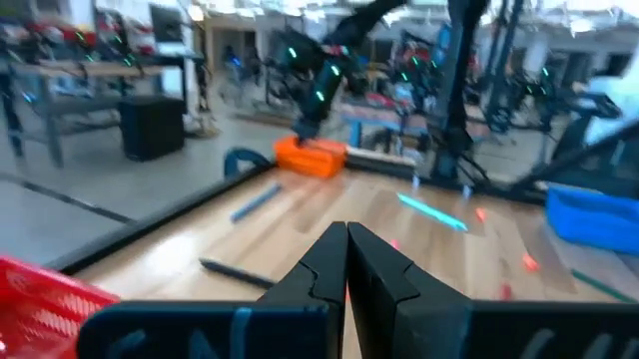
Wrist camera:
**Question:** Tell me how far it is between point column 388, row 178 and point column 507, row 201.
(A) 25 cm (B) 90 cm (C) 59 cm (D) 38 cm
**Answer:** A

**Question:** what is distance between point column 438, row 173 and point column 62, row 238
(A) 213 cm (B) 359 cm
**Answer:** A

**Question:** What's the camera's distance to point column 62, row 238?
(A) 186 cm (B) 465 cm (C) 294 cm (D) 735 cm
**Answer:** A

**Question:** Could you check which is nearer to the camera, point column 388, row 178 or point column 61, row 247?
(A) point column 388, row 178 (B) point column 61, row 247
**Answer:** A

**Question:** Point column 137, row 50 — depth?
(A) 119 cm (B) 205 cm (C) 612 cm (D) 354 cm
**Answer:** D

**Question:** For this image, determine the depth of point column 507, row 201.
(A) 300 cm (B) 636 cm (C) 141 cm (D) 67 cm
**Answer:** D

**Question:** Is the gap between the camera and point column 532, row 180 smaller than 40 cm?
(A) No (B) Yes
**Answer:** A

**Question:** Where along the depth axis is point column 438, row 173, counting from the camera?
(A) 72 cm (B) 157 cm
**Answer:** A

